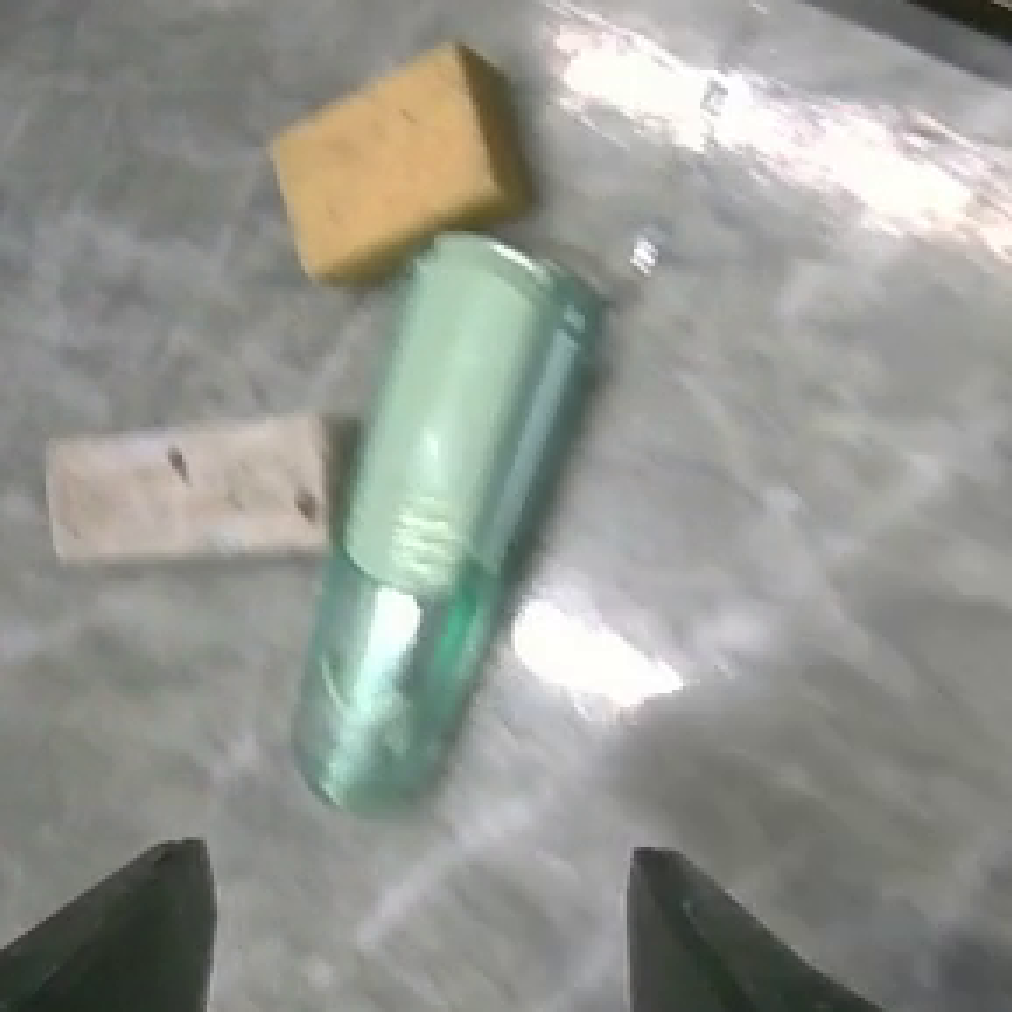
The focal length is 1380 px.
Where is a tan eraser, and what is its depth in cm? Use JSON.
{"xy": [414, 159], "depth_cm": 18.9}
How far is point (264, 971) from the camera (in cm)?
23.4
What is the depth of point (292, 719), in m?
0.225
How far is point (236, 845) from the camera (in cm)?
23.3
